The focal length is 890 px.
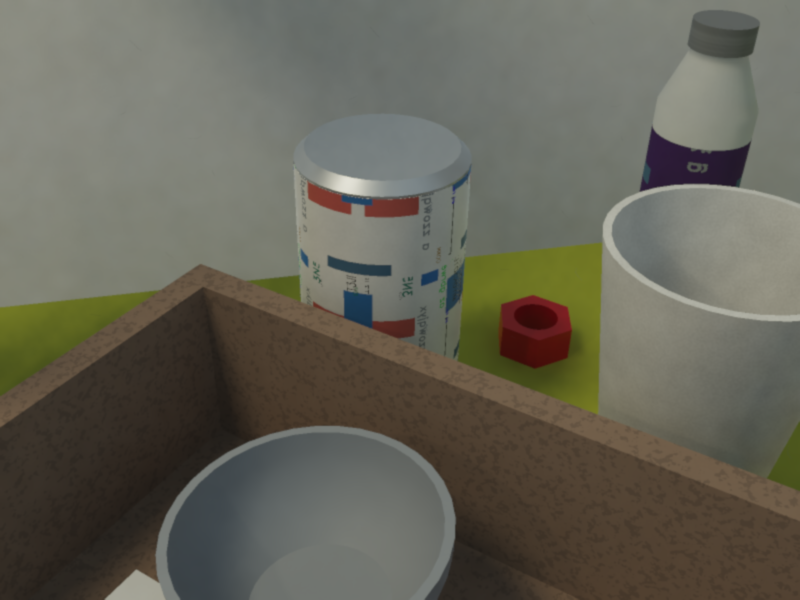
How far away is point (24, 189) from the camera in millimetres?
720

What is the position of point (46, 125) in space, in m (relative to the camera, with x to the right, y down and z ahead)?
(-0.275, -0.136, 0.695)

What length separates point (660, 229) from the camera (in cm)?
34.0

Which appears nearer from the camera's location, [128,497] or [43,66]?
[128,497]

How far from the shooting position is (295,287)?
0.469m

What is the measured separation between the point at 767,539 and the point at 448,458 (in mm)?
104

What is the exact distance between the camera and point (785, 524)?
24.7cm

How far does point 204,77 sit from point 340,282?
0.431 meters

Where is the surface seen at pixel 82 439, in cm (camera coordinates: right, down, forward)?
(-10.8, 4.7, 30.3)

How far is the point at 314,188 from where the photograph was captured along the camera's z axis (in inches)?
12.33

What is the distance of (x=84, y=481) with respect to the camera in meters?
0.310

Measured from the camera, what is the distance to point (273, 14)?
68.7cm

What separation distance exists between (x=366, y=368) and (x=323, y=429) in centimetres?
2.9

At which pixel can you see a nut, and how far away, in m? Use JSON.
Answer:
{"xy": [533, 341], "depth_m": 0.409}

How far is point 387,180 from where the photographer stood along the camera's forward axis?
0.305 metres

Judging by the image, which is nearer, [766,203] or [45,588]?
[45,588]

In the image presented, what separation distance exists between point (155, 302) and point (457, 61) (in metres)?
0.482

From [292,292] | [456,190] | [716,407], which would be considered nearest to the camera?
[716,407]
